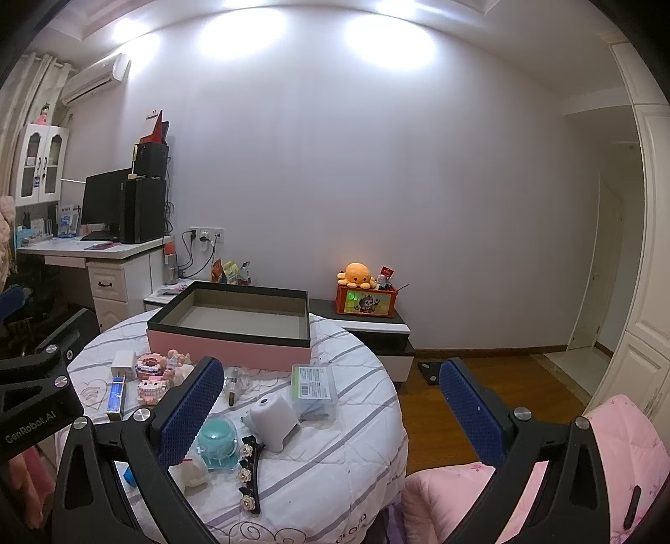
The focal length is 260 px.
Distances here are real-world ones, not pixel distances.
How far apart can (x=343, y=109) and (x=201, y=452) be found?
1.66 m

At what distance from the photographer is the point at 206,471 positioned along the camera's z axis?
0.18m

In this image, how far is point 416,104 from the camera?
4.213ft

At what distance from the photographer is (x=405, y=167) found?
1.41m

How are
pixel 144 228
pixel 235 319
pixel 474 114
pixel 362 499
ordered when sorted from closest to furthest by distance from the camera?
pixel 362 499 < pixel 235 319 < pixel 144 228 < pixel 474 114

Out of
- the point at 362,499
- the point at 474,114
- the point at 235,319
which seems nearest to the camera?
the point at 362,499

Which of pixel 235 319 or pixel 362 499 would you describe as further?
pixel 235 319

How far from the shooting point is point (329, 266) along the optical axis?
5.168 feet

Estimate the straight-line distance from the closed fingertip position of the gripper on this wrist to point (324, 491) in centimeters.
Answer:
17.6

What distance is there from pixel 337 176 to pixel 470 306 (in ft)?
4.30

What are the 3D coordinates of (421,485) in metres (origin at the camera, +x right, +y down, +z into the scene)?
(0.166, 0.360, 0.345)

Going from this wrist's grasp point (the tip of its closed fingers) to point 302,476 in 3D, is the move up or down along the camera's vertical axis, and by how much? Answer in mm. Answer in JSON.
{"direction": "down", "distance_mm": 155}

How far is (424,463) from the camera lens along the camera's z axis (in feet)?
2.94

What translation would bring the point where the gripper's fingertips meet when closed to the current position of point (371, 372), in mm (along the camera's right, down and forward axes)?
(67, 105, 280)

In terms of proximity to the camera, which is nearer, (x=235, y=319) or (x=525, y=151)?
(x=235, y=319)

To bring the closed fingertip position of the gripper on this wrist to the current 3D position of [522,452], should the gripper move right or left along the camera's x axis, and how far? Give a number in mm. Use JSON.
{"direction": "right", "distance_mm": 51}

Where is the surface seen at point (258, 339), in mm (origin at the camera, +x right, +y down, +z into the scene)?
(-108, 79, 375)

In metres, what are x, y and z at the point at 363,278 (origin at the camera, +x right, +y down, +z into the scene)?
(0.183, -0.049, 1.394)

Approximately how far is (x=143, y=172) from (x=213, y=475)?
1.52m

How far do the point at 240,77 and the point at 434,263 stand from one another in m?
1.78

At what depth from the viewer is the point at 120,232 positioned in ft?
3.56

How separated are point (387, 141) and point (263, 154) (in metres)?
0.75

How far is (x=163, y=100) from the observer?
3.760ft

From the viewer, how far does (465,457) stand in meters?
0.90

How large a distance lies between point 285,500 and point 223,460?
0.245 ft

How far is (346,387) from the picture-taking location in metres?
0.37
